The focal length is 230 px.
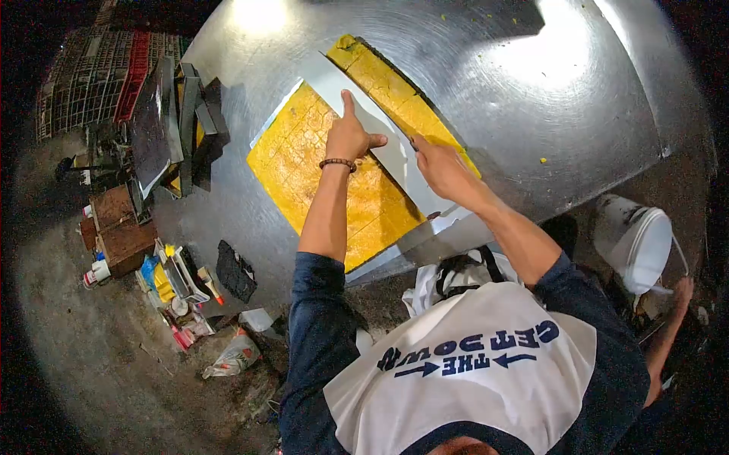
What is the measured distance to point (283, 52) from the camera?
459mm

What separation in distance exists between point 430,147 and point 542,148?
0.866 feet

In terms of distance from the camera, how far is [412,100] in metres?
0.398

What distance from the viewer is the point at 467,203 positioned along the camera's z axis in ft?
1.010

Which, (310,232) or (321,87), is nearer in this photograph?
(310,232)

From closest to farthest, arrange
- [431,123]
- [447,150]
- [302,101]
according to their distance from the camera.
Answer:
[447,150]
[431,123]
[302,101]

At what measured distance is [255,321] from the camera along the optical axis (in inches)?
67.94

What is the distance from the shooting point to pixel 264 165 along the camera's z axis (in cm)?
55.2

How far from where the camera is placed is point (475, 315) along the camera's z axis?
285 millimetres

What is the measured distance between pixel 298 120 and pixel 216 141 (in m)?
0.358

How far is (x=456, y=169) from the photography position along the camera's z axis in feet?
1.025

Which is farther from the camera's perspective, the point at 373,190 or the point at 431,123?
the point at 373,190

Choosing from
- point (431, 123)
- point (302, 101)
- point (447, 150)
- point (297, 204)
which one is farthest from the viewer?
point (297, 204)

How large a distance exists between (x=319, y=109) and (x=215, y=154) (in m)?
0.435

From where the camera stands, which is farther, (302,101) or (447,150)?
(302,101)

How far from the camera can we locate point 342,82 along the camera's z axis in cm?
40.4

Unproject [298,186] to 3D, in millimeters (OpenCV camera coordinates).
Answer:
(-173, -97, 545)

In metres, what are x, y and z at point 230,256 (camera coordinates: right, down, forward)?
(-0.548, 0.119, 0.798)

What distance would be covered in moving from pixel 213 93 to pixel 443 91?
2.300 ft

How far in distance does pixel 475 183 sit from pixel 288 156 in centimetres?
42.1

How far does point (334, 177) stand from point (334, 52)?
1.012 feet

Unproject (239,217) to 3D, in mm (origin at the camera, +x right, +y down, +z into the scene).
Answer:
(-438, -31, 702)

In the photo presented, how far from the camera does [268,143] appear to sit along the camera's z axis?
52.9 cm
